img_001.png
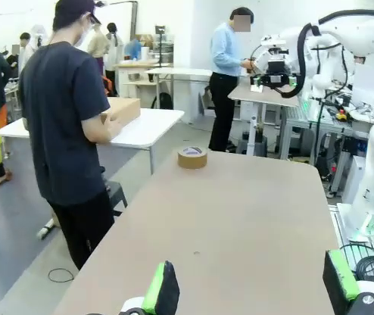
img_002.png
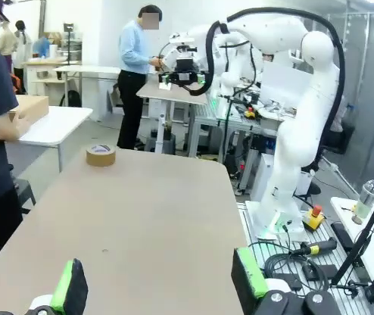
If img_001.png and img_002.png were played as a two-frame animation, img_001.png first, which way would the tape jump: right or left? left
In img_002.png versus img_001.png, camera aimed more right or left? right
